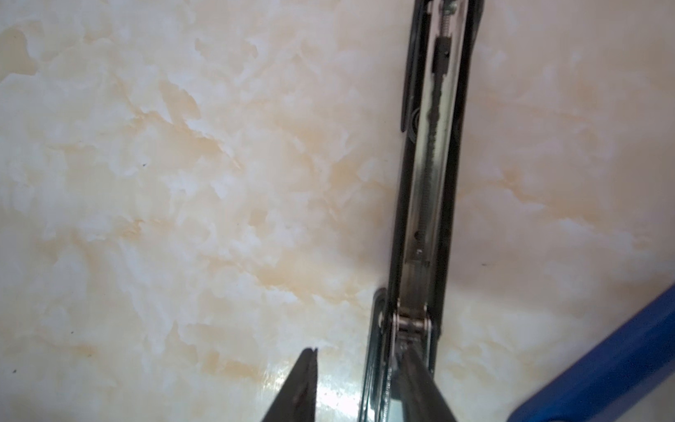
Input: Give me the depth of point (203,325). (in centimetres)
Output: 16 centimetres
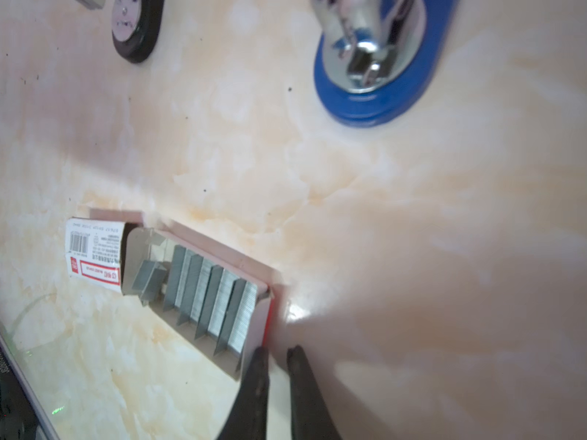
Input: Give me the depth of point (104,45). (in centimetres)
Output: 16 centimetres
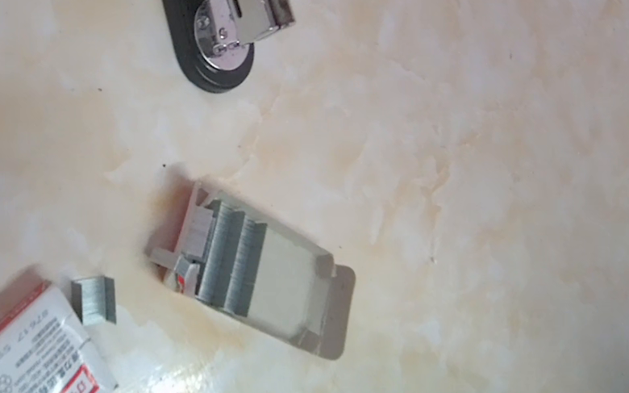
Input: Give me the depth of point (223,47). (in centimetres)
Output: 21 centimetres
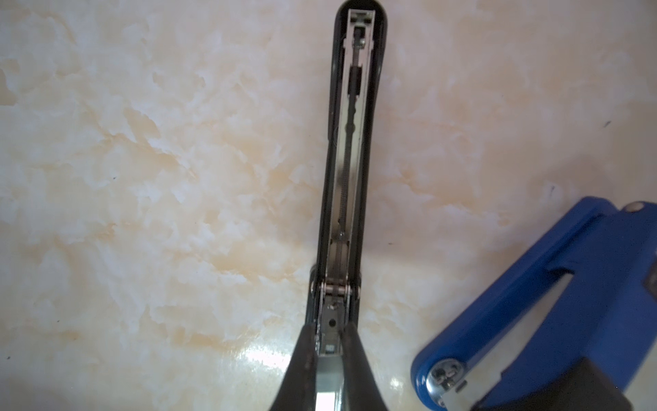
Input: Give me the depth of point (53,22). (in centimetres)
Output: 15 centimetres
